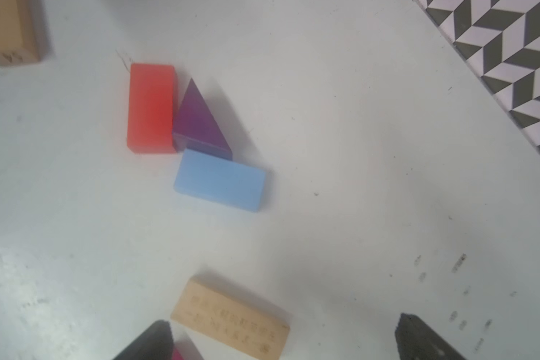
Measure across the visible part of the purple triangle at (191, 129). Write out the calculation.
Physical span ≈ 3.1 cm
Endpoints: (174, 139), (213, 118)
Apparent span = sqrt((213 - 174)^2 + (139 - 118)^2) = 44 px
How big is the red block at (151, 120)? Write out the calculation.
Physical span ≈ 5.9 cm
Endpoints: (151, 152), (152, 64)
Apparent span = sqrt((152 - 151)^2 + (152 - 64)^2) = 88 px
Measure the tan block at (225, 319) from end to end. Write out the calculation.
Physical span ≈ 7.5 cm
Endpoints: (180, 298), (283, 346)
Apparent span = sqrt((283 - 180)^2 + (346 - 298)^2) = 114 px
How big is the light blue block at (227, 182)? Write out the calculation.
Physical span ≈ 5.9 cm
Endpoints: (178, 169), (261, 192)
Apparent span = sqrt((261 - 178)^2 + (192 - 169)^2) = 86 px
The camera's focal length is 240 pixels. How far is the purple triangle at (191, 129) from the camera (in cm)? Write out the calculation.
Depth = focal length * physical span / apparent span = 240 * 3.1 / 44 = 16.9 cm
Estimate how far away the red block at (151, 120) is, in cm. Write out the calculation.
Depth = focal length * physical span / apparent span = 240 * 5.9 / 88 = 16.1 cm
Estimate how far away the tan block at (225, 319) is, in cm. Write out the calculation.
Depth = focal length * physical span / apparent span = 240 * 7.5 / 114 = 15.8 cm
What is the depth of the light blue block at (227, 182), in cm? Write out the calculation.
Depth = focal length * physical span / apparent span = 240 * 5.9 / 86 = 16.5 cm
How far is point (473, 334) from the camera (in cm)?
19.9
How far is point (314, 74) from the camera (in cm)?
22.7
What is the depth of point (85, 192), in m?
0.166
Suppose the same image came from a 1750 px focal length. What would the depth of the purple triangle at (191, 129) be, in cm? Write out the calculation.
Depth = focal length * physical span / apparent span = 1750 * 3.1 / 44 = 123.3 cm
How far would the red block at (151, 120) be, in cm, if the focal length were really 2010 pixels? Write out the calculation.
Depth = focal length * physical span / apparent span = 2010 * 5.9 / 88 = 134.8 cm
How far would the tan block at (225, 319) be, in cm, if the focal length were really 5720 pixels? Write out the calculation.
Depth = focal length * physical span / apparent span = 5720 * 7.5 / 114 = 376.3 cm
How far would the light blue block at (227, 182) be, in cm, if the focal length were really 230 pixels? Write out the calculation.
Depth = focal length * physical span / apparent span = 230 * 5.9 / 86 = 15.8 cm
